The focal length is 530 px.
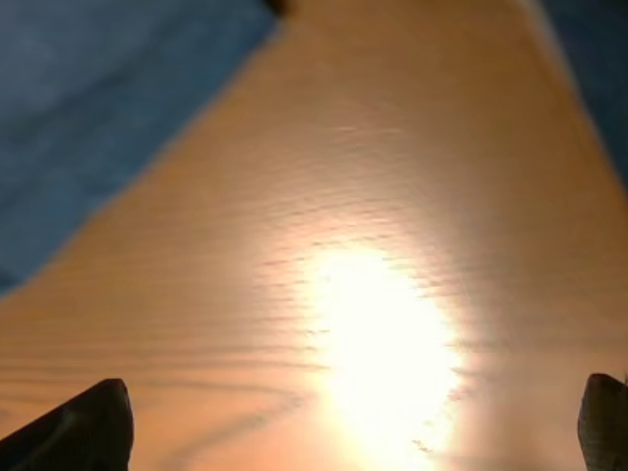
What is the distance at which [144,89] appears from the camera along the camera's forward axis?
0.224 meters

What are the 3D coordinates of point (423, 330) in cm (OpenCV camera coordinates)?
(4.9, 4.3, 23.2)

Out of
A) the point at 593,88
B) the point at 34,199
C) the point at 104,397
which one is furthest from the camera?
the point at 34,199

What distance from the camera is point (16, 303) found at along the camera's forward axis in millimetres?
285

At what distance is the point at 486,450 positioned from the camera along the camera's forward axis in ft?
0.808

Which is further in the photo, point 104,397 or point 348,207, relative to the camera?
point 348,207

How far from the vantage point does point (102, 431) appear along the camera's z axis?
8.8 centimetres

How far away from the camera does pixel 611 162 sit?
0.617 ft

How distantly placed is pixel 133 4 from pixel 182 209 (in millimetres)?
86

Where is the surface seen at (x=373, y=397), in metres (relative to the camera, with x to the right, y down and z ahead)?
(0.029, 0.078, 0.251)

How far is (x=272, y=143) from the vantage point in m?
0.219

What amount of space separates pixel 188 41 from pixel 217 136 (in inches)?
1.54

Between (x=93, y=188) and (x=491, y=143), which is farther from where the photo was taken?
(x=93, y=188)

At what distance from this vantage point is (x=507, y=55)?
18.5cm

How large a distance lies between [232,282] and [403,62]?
12.5 centimetres

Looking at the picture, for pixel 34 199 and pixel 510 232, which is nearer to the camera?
pixel 510 232

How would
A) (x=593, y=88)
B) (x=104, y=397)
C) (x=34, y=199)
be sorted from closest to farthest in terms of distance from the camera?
(x=104, y=397), (x=593, y=88), (x=34, y=199)

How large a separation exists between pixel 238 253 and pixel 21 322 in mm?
136

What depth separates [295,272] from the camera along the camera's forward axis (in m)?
0.238

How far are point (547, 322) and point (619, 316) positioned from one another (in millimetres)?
28

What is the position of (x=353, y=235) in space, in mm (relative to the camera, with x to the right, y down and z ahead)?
(17, 0, 225)

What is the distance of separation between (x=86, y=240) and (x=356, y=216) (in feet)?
0.437

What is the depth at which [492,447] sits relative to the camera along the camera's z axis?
0.245m
